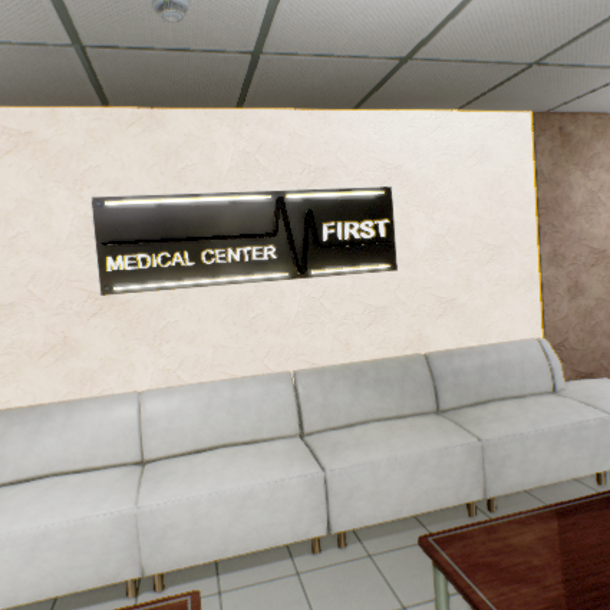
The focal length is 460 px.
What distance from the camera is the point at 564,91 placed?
386 cm

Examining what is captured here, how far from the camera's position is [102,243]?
3408mm

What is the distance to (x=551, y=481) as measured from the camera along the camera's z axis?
364cm

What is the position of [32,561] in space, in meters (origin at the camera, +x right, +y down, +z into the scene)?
(-1.58, 1.48, 2.71)

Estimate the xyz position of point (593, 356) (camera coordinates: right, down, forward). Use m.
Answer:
(2.98, 0.52, 4.79)

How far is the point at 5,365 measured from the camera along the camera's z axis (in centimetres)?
342

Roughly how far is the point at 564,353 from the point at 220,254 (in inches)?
140

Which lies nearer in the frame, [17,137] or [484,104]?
[17,137]

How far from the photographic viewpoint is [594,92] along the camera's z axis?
13.0 ft

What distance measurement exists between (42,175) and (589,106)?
4.89 meters

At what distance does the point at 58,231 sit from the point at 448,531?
3.30 metres

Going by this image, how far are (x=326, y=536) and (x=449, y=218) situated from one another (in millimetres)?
2891

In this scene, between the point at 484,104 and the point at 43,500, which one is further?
the point at 484,104

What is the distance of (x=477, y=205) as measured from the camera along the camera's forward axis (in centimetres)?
433

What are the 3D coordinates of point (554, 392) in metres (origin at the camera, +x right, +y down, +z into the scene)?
(2.35, 0.81, 4.37)

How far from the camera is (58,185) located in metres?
3.42

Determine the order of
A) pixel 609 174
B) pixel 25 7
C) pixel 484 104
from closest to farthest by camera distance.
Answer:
pixel 25 7 → pixel 484 104 → pixel 609 174

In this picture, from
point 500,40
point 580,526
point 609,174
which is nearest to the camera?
point 580,526

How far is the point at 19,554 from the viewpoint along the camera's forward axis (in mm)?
2692

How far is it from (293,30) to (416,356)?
2.77 m

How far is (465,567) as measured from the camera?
2179 mm

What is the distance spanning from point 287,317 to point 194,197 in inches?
49.4
